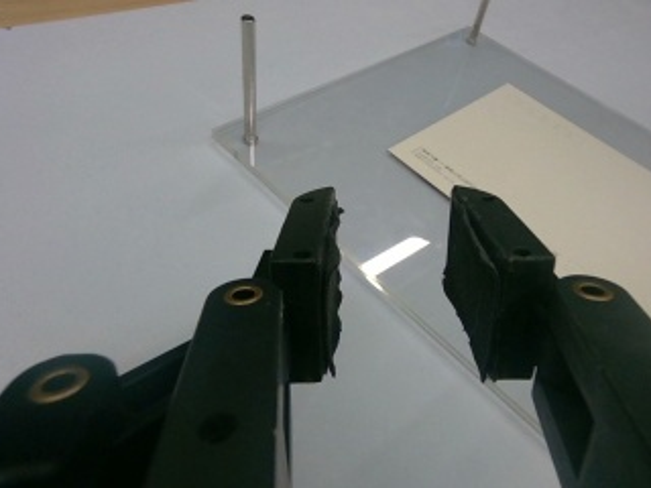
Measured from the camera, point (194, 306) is 181 millimeters away.
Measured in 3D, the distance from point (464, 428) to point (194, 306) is 114 millimeters.
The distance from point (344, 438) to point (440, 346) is 54 millimeters.
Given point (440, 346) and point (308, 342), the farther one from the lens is point (440, 346).
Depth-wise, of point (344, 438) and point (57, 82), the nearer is point (344, 438).
